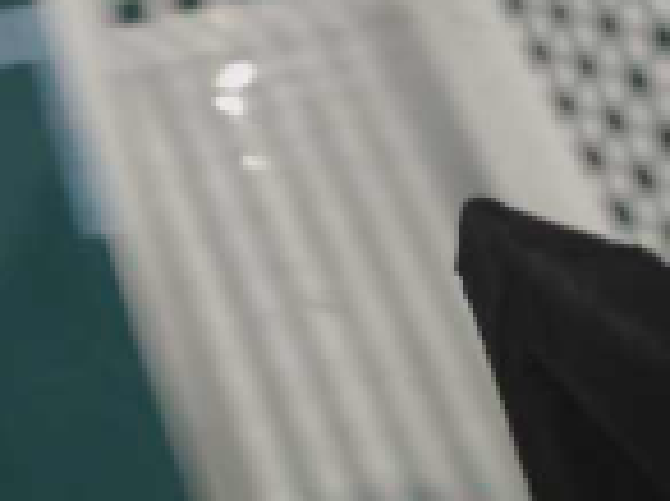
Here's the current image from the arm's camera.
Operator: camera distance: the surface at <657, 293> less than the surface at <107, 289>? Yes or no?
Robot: Yes.
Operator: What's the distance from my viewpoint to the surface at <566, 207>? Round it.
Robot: 14 inches.
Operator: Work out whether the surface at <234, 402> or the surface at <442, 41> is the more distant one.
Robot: The surface at <442, 41>.
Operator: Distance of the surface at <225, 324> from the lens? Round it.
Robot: 13 inches.
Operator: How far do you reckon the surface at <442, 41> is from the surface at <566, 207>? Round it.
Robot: 2 inches.
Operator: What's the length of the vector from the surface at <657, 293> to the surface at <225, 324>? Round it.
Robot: 9 inches.
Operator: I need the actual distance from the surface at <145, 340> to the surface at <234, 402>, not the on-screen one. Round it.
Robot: 1 inch.
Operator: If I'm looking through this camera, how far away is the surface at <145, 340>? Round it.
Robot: 13 inches.
